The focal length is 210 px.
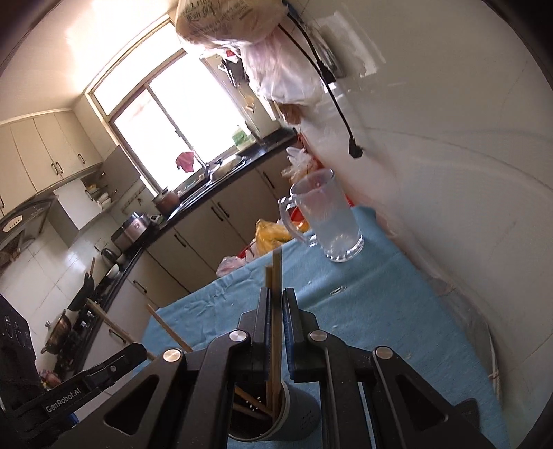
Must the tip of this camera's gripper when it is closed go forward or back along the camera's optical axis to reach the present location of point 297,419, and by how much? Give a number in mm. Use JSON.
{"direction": "forward", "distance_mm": 19}

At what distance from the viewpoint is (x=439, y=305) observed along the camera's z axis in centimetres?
20.2

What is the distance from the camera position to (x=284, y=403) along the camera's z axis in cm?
14.0

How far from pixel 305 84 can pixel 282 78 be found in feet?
0.217

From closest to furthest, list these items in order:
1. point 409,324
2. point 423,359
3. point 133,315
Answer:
point 423,359 → point 409,324 → point 133,315

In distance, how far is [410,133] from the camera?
25.9 cm

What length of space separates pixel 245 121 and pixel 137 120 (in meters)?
1.115

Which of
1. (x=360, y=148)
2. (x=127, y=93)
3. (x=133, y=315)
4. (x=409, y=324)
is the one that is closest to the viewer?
(x=409, y=324)

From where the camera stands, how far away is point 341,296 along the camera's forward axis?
0.311 meters

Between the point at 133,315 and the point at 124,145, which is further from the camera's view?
the point at 124,145

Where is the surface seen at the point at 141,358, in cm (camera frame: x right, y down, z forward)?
(-11.2, 10.3, 13.5)

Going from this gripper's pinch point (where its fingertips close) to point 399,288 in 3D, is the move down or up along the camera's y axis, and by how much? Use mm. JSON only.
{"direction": "down", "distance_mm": 34}

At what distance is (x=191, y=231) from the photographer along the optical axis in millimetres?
1468

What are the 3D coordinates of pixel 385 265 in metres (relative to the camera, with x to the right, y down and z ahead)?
(0.181, 0.042, 0.305)

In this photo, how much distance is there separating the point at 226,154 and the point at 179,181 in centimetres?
54.6

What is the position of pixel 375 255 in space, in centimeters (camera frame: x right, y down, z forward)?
(17.6, 2.8, 33.3)

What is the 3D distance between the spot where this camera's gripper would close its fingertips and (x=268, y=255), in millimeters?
383

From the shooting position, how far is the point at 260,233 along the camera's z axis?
0.802 m

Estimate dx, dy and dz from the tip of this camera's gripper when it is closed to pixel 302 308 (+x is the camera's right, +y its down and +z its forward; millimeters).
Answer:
(48, 78, 205)

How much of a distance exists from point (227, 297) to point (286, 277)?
0.507 ft

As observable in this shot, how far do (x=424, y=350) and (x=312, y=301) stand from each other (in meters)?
0.197

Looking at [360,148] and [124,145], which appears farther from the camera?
[124,145]

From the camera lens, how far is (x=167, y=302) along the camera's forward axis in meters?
1.460

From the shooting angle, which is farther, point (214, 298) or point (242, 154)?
point (242, 154)

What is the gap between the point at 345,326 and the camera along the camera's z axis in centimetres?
26.8

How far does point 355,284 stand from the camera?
312 millimetres

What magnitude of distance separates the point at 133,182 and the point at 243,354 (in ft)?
7.318
